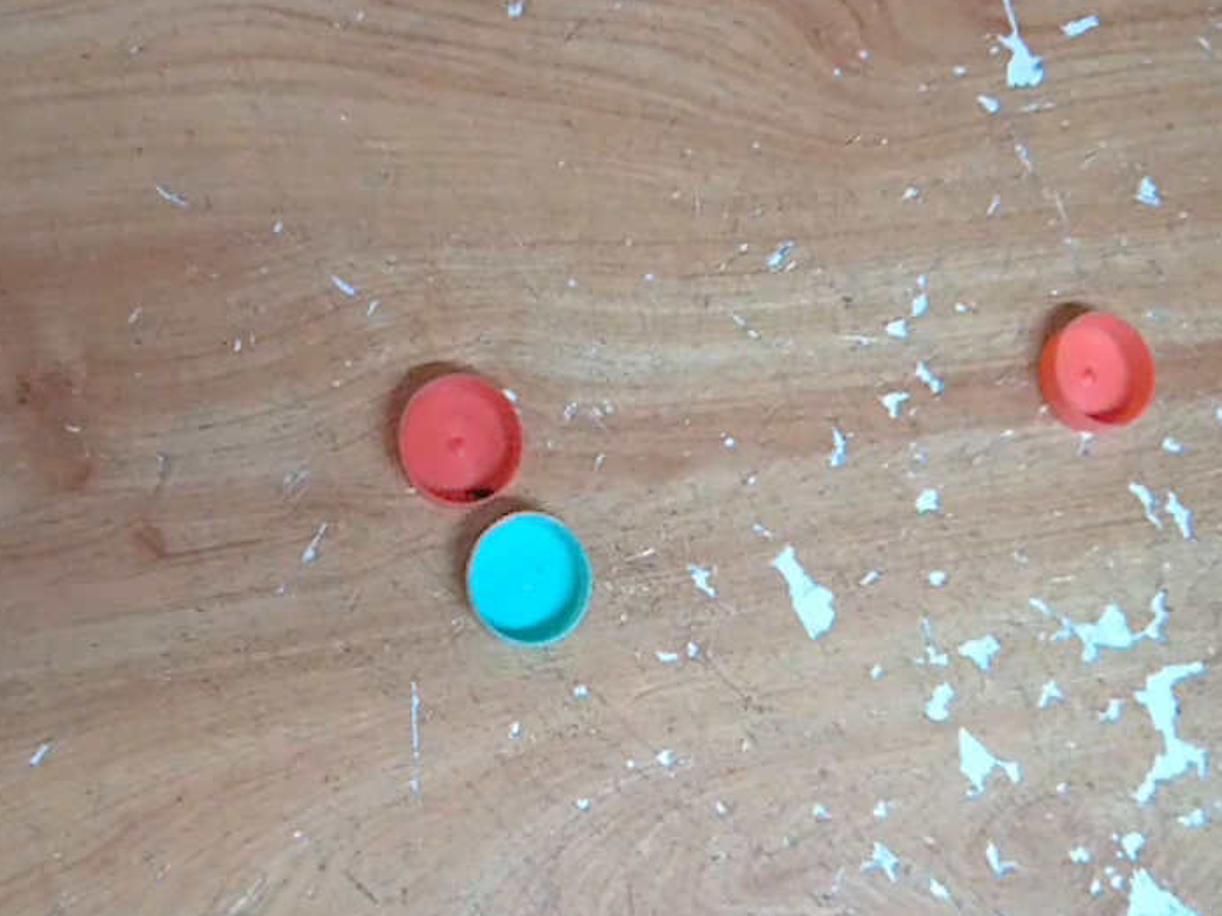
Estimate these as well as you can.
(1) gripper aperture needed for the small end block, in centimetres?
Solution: Not in the image
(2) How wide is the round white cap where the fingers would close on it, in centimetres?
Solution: Round white cap not visible
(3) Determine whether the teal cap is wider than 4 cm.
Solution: No
